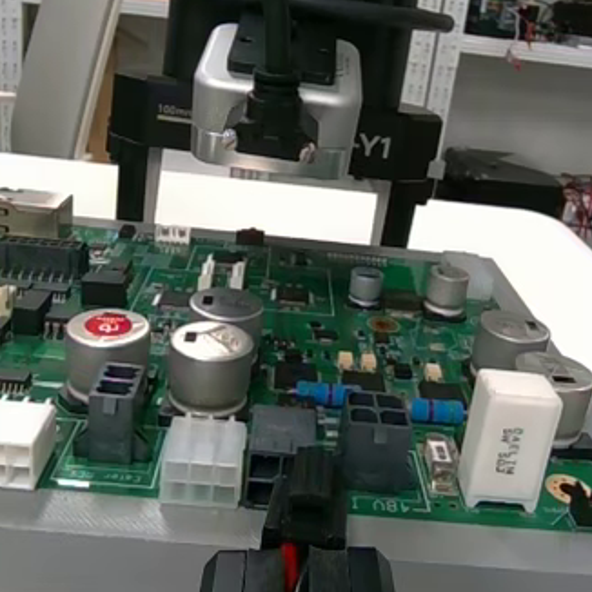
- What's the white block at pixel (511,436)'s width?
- 1.6 cm
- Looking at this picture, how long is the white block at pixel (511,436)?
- 2.5 cm
